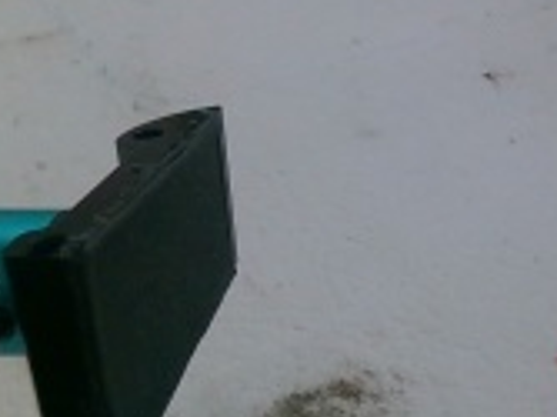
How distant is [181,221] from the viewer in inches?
3.70

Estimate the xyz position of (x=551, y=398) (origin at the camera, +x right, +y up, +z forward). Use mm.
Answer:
(58, -41, 150)

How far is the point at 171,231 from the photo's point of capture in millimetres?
91

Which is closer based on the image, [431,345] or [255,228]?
[431,345]

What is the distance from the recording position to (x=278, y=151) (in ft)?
0.752

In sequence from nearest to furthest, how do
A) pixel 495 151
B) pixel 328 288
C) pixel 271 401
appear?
1. pixel 271 401
2. pixel 328 288
3. pixel 495 151

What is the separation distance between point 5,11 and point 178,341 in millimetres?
268

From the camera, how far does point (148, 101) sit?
258 mm

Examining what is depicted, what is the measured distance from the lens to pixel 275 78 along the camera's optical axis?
26.7 cm

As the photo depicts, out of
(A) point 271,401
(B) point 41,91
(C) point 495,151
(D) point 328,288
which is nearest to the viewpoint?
(A) point 271,401

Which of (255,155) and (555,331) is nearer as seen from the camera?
(555,331)

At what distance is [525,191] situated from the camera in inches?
8.10

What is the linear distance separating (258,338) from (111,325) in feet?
0.312

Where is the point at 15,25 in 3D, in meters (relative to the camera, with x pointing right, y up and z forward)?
(-0.102, 0.074, 0.312)

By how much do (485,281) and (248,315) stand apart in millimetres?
58

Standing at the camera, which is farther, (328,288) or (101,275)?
(328,288)

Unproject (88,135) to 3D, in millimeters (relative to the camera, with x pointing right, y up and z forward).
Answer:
(-57, 24, 243)

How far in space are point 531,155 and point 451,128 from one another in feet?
0.095

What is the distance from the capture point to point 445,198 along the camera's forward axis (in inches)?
8.10

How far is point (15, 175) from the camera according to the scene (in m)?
0.228

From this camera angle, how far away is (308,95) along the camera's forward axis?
257mm

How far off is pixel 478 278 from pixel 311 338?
1.77 inches
